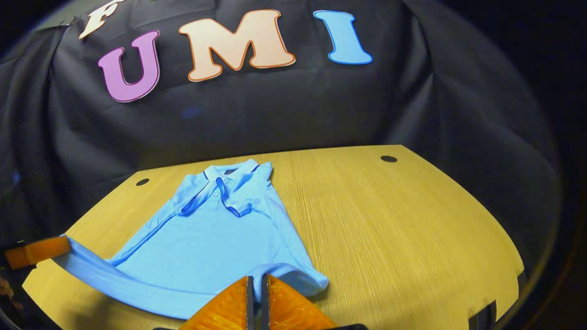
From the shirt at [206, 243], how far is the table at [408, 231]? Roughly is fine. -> Approximately 35 cm
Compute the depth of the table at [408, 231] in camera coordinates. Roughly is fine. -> Approximately 29 cm
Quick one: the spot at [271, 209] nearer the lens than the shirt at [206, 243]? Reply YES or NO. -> NO
